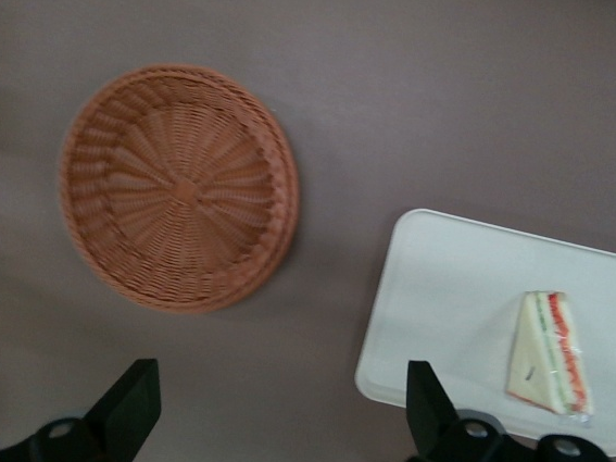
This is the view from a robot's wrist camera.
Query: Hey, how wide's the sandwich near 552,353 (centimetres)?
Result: 8.1 cm
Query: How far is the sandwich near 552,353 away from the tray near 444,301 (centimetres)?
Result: 13.4 cm
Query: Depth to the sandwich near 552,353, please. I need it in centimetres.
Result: 49.4 cm
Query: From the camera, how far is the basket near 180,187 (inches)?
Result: 21.1 in
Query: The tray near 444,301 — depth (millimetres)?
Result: 543 mm
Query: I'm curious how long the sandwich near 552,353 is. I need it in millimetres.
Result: 136 mm
